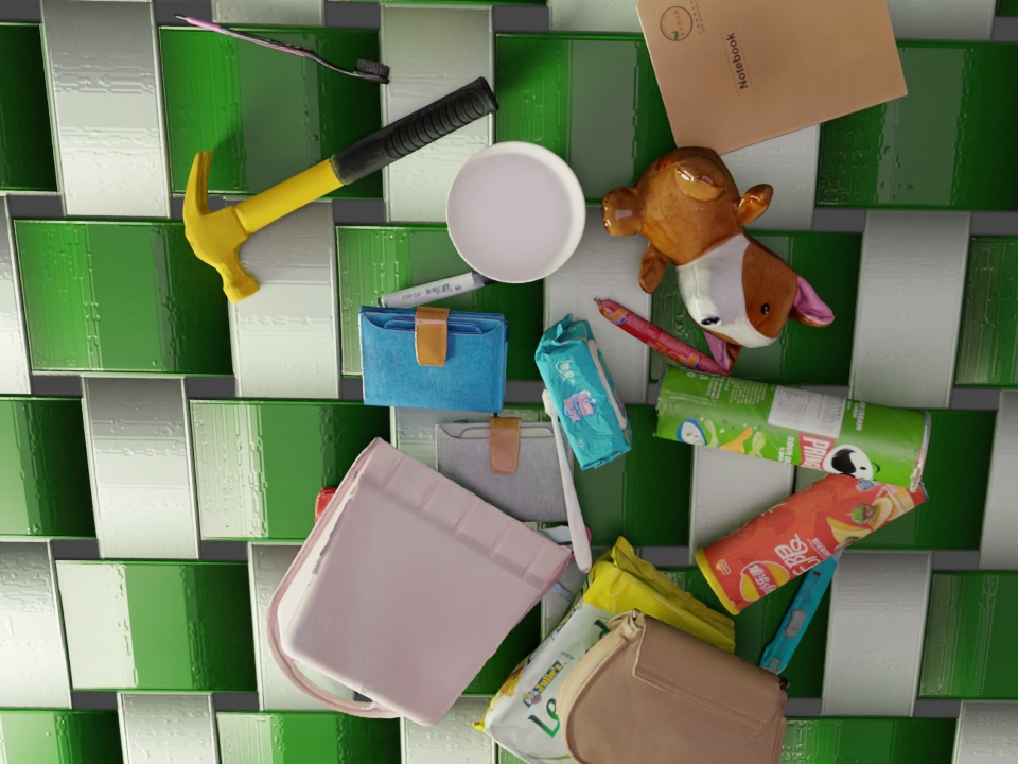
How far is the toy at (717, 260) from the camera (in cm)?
83.9
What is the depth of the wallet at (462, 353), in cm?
88.8
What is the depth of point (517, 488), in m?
0.91
